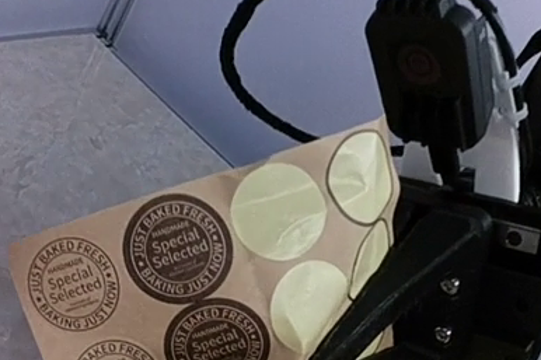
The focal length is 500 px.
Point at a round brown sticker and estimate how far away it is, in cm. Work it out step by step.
Pixel: (175, 244)
Opposite edges: (177, 195), (177, 303)
Size in the image = 303 - 195 = 108 px
Real size: about 2.7 cm
Depth = focal length * real size / size in the image = 500 * 2.7 / 108 = 12.5 cm
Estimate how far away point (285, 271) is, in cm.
12.6
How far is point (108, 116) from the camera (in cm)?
62.2
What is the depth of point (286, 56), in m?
0.726
